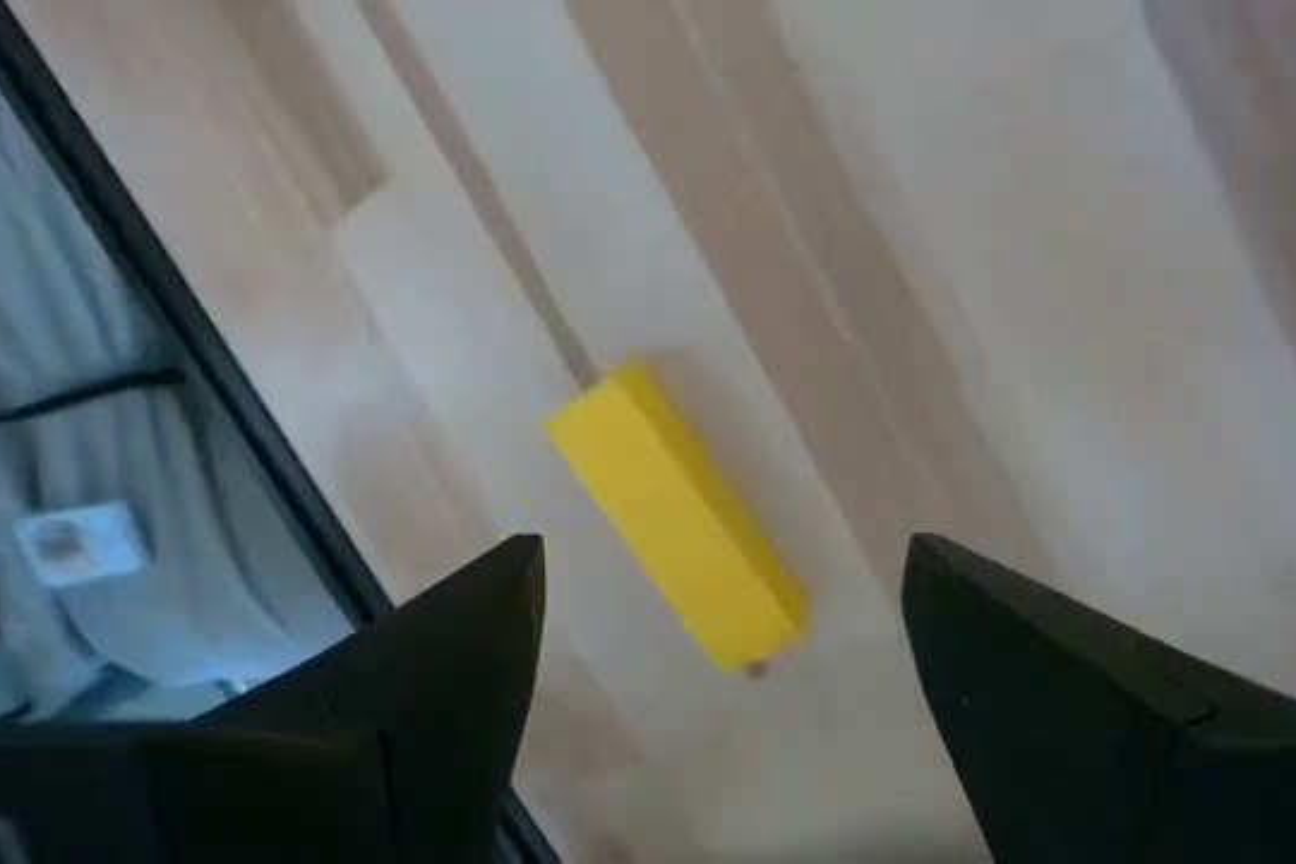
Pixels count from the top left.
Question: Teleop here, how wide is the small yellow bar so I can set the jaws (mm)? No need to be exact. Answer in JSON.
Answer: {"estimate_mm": 27}

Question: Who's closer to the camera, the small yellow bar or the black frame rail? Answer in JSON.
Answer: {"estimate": "small yellow bar"}

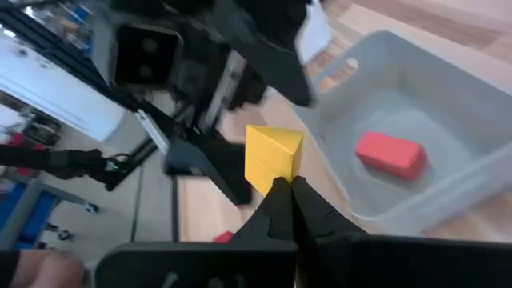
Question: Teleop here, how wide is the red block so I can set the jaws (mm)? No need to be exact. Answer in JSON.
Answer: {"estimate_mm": 36}

